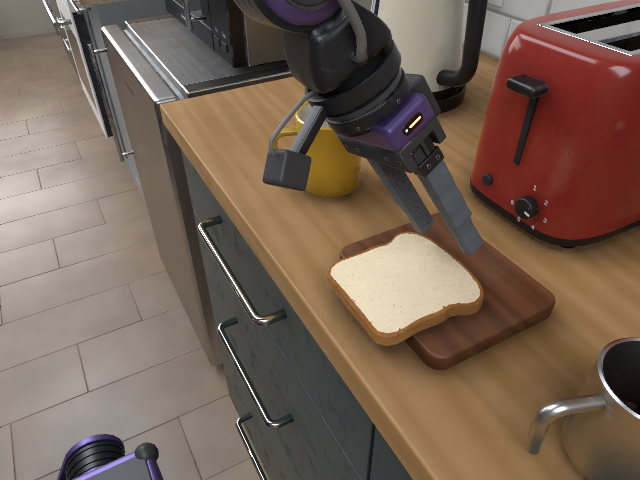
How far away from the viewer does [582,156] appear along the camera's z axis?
46.6 cm

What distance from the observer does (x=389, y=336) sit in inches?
15.96

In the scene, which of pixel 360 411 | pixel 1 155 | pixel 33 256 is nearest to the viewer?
pixel 360 411

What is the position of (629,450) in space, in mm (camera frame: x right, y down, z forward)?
(184, 125, 305)

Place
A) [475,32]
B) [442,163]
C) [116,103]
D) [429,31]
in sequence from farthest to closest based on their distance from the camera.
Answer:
1. [116,103]
2. [429,31]
3. [475,32]
4. [442,163]

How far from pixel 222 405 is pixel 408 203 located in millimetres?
1138

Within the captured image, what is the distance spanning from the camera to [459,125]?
75.6cm

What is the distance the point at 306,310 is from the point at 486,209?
253mm

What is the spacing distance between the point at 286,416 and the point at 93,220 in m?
1.641

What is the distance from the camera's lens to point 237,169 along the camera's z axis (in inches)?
26.02

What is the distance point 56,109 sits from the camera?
293.7 centimetres

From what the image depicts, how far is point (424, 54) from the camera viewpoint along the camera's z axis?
2.417 ft

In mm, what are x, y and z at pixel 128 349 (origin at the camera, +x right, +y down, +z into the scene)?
(-587, 336, 1574)

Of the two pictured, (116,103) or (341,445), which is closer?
(341,445)

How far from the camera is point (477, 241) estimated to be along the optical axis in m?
0.421

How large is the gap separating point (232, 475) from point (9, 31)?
13.314 ft

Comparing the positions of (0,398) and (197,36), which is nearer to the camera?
(197,36)

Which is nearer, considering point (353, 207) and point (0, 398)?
point (353, 207)

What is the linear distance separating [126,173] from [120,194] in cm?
17.6

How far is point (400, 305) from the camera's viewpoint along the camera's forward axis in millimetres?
428

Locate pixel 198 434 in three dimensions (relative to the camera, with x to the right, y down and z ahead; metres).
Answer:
(-0.320, 0.512, 1.351)

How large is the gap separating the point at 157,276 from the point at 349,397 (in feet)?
4.785

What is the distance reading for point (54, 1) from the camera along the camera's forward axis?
9.175 feet
